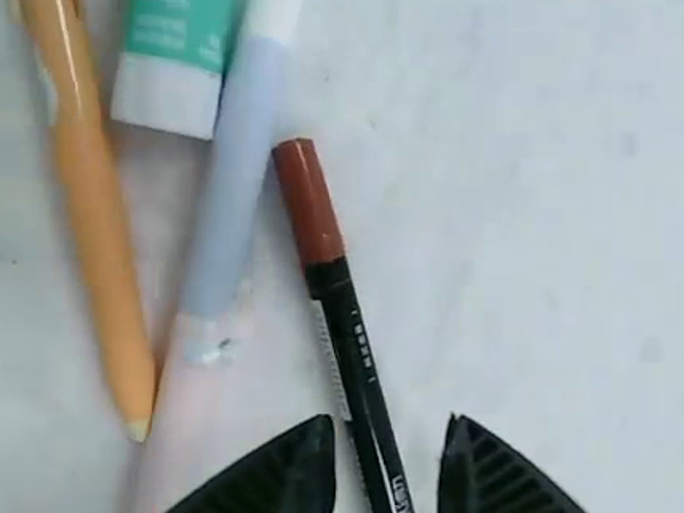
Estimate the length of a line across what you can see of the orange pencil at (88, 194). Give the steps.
Physical span ≈ 1.1 cm
Edge pixels: (66, 199), (121, 188)
Span in pixels = sqrt((121 - 66)^2 + (199 - 188)^2) = 56 px
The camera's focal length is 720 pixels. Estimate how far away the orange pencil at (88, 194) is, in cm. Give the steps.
Depth = focal length * physical span / span in pixels = 720 * 1.1 / 56 = 14.1 cm
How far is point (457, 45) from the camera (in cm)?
15.7
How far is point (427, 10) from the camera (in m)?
0.155
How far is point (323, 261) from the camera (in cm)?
15.5
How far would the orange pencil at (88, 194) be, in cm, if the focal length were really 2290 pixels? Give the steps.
Depth = focal length * physical span / span in pixels = 2290 * 1.1 / 56 = 45.0 cm
